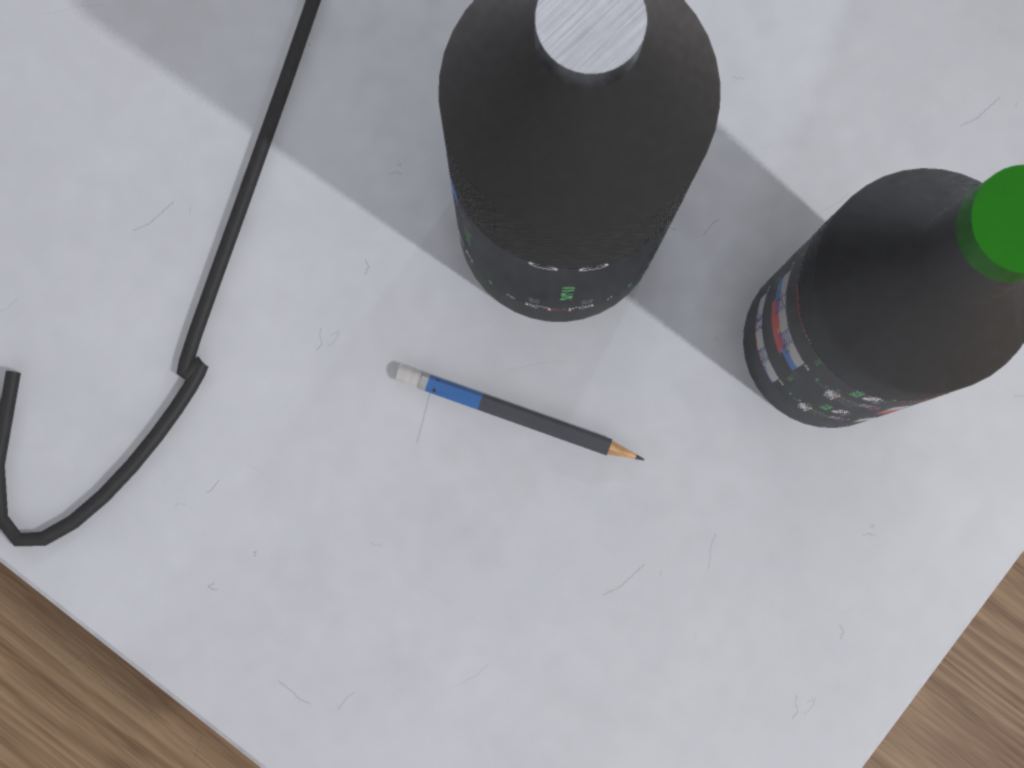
Prompt: Can you tell how far the bottle at (894, 299) is from the camera? Reply in plain English.
Response: In this image, the depth of the bottle at (894, 299) is roughly 22.4 inches.

Prompt: Depth estimate for the point at (716, 163), please. Reply in plain English.
Response: In this image, the depth of the point at (716, 163) is roughly 31.4 inches.

Prompt: which is nearer, the point at (464, 77) or the point at (251, 454)
Reply in plain English.
Response: In this photo, of the point at (464, 77) and the point at (251, 454), the one closer to the camera is the point at (464, 77).

